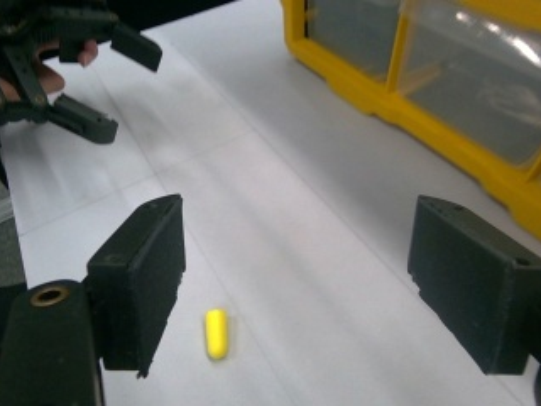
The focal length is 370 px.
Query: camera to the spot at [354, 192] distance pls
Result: 26.9 centimetres
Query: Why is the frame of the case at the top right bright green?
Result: The frame of that case is actually yellow, not green.
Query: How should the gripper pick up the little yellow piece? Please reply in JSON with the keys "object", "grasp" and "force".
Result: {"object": "small yellow piece", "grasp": "center the jaws over it and close them across its narrow sides", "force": "gentle"}
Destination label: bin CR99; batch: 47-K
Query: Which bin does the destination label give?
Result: The destination label gives bin CR99.
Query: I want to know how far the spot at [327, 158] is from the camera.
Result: 29.2 centimetres
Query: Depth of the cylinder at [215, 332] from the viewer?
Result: 19.7 centimetres
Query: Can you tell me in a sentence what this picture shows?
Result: A gripper's dark jaws are open above a pale surface with a small yellow piece on it, while a yellow-framed case with clear panels and another black gripper held by a hand appear behind.
